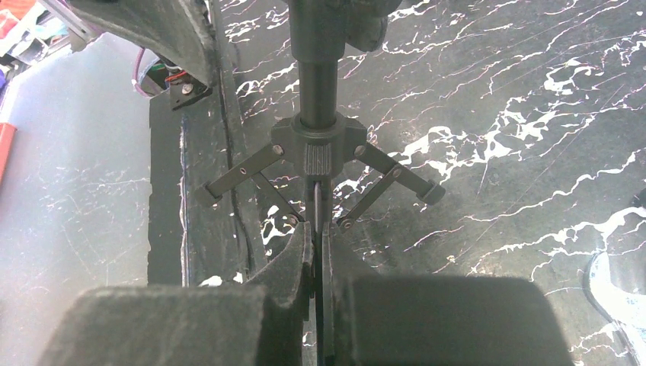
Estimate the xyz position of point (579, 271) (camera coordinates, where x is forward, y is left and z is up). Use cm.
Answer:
(23.7, -18.6, -6.1)

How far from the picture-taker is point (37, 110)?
66.2 cm

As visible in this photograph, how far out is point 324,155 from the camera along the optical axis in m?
0.14

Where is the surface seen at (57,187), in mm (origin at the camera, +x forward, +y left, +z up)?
(520, 424, -2)

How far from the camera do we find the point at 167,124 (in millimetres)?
487

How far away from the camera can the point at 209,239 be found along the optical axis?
0.37 metres

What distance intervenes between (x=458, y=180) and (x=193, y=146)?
33.8 cm

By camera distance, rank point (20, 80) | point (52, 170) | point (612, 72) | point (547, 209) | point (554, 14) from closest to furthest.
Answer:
point (547, 209) < point (612, 72) < point (554, 14) < point (52, 170) < point (20, 80)

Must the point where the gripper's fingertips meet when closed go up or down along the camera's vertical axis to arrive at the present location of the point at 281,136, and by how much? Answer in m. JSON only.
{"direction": "up", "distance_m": 0.043}

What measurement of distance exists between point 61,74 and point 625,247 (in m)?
0.95

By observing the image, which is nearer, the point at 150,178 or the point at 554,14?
the point at 554,14

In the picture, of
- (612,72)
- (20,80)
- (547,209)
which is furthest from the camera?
(20,80)

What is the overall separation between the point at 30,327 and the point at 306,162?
48.7 cm

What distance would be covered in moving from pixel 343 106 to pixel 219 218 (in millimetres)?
192

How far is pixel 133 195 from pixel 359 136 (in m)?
0.40

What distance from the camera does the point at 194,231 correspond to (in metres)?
0.38

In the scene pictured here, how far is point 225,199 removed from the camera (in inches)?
15.27

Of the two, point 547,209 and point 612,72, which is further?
point 612,72

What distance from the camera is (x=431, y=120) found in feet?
1.09

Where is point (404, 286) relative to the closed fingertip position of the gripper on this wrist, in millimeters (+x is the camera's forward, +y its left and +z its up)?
(-115, -10, 9)

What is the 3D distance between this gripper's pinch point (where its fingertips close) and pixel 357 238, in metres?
0.16

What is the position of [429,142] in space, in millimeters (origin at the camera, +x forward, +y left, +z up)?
(323, -103, 42)

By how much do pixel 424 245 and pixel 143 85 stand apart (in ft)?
1.71

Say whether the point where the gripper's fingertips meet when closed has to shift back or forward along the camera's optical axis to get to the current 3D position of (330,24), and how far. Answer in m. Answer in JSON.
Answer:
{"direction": "back", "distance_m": 0.035}

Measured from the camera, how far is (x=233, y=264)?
346mm

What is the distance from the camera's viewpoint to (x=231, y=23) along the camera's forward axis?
54.3cm
